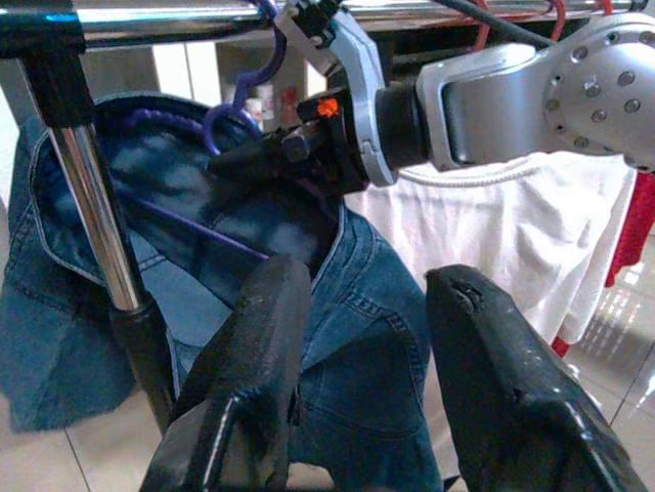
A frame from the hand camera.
How far does the point at (183, 233) lie from the point of view of this shot, in inches? Reply in plain English.
Answer: Looking through the camera, the point at (183, 233) is about 13 in away.
How far does the point at (129, 246) lie from the point of view of this shot, in inches? Reply in plain English.
Answer: Looking through the camera, the point at (129, 246) is about 10 in away.
How far does the point at (478, 79) lie from the point of view of this shot, in inches? Reply in plain English.
Answer: Looking through the camera, the point at (478, 79) is about 8 in away.
How far does the point at (25, 304) lie from the point of view of this shot, in inches? Reply in plain English.
Answer: Looking through the camera, the point at (25, 304) is about 12 in away.
How far does the point at (599, 126) lie from the point of view of this shot, in inches? Reply in plain English.
Answer: Looking through the camera, the point at (599, 126) is about 7 in away.
